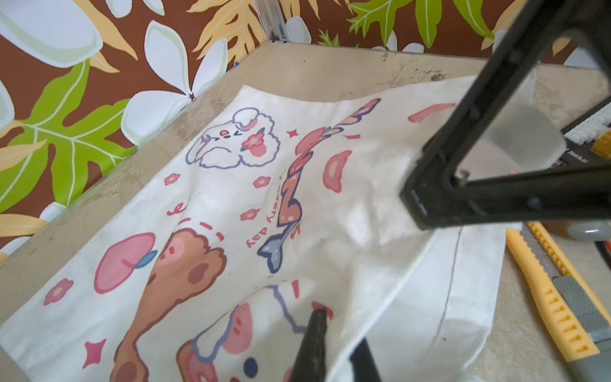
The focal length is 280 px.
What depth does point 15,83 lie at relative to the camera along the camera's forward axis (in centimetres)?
33.1

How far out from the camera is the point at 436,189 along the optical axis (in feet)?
0.268

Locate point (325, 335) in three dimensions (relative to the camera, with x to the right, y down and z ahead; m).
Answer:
(0.006, 0.040, 0.086)

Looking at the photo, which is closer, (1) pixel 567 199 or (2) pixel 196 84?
(1) pixel 567 199

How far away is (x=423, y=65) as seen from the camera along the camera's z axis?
0.357 m

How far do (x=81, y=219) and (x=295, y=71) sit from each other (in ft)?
1.062

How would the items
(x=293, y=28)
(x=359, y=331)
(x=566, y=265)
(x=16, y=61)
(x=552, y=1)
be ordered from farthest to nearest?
1. (x=293, y=28)
2. (x=16, y=61)
3. (x=566, y=265)
4. (x=359, y=331)
5. (x=552, y=1)

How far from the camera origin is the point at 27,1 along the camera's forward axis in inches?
12.49

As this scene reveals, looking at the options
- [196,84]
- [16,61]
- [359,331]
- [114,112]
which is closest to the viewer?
[359,331]

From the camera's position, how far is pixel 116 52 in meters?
0.392

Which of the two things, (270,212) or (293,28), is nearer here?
(270,212)

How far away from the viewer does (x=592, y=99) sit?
0.825 ft

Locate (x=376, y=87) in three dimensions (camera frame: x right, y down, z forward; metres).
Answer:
(0.096, -0.130, 0.356)

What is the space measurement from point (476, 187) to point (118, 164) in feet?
1.578

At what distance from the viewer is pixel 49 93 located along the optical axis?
1.165 ft

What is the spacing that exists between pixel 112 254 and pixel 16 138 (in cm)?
18.1

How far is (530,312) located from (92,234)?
40.5cm

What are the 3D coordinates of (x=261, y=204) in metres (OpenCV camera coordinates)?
(-0.042, 0.011, 0.285)

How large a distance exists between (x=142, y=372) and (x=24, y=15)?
36.1 cm

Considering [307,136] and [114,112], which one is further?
[114,112]

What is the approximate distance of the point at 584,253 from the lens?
18.3cm

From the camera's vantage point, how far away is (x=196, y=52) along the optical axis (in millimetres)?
478
